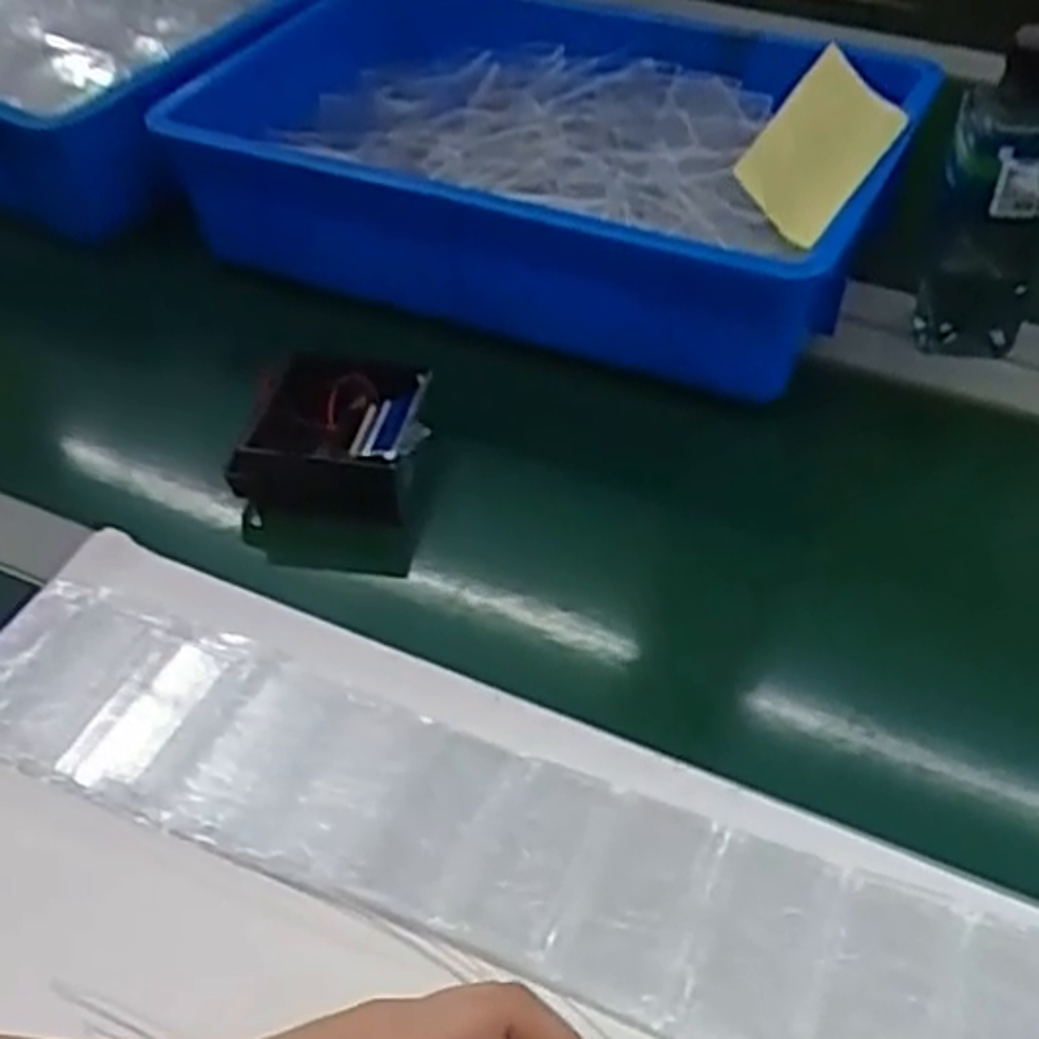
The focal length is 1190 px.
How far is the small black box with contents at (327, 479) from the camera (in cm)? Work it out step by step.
Endpoints: (329, 355), (329, 569)
Physical span ≈ 11.3 cm
Span in pixels = 569 - 355 = 214 px
Depth = focal length · physical span / span in pixels = 1190 · 11.3 / 214 = 62.8 cm
